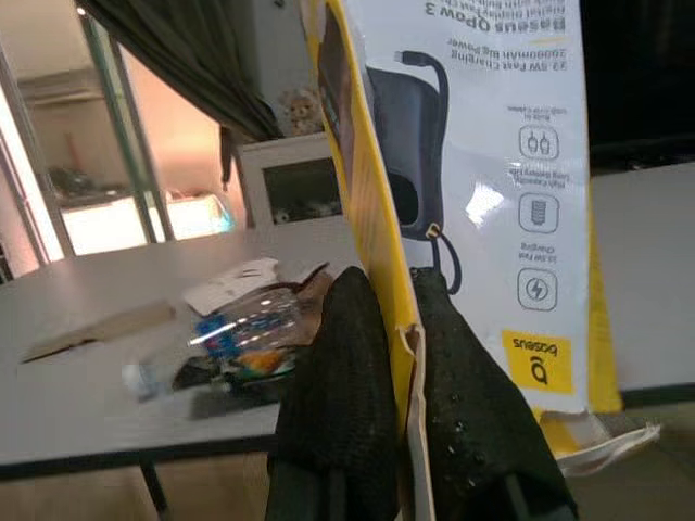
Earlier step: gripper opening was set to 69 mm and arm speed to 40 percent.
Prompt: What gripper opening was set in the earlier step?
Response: The gripper opening was set to 69 mm.

Prompt: At what distance from the camera does the white paper at pixel column 234, row 284 appear, in mm?
Response: 572

Prompt: Which object, the spot at pixel column 98, row 331 or the crushed plastic bottle at pixel column 244, row 327, has more distance to the camera?
Response: spot at pixel column 98, row 331

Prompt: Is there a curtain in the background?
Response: Yes, a dark curtain hangs in the background.

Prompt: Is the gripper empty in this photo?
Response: No, it's holding a box.

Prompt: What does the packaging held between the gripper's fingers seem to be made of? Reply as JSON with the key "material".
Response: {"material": "cardboard"}

